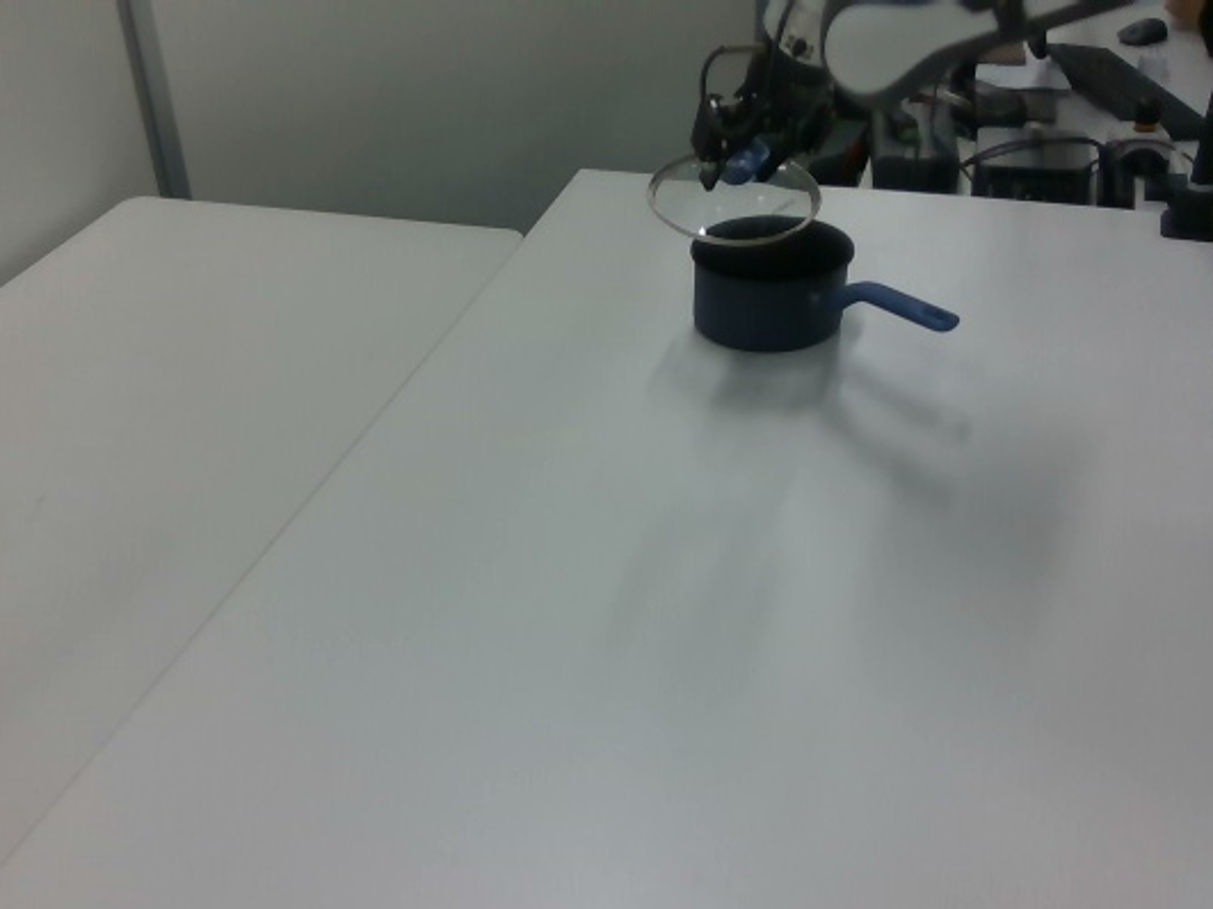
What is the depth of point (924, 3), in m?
1.006
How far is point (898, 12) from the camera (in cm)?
101.8
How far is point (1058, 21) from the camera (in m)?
0.962
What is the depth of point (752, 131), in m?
1.279
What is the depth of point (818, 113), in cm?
130.5
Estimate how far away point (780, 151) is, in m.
1.338
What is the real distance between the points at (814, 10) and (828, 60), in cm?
10.9
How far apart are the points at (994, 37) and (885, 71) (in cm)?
8.2
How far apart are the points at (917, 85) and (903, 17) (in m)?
0.054
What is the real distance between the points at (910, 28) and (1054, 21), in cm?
10.0
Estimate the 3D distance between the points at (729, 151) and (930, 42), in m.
0.303
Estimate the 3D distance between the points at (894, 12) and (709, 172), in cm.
32.3
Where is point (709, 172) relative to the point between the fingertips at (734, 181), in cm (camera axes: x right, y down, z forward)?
-3.0, 0.1, -3.6
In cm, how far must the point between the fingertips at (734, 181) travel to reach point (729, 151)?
6.5
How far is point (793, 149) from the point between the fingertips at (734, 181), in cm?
6.5
